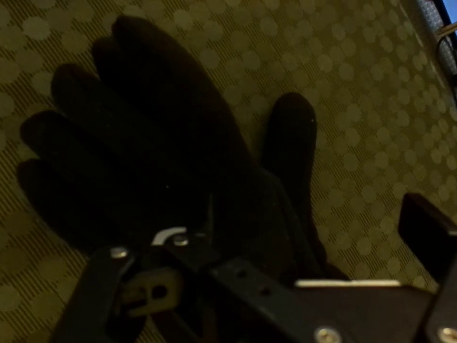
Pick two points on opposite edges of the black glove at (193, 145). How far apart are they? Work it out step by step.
Physical size ≈ 16.4 cm
Edge pixels: (23, 124), (312, 161)
Size in pixels = √((312 − 23)² + (161 − 124)²) = 291 px
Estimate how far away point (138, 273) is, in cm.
10.7
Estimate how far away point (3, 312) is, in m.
0.18
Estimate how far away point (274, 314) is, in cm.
7.5
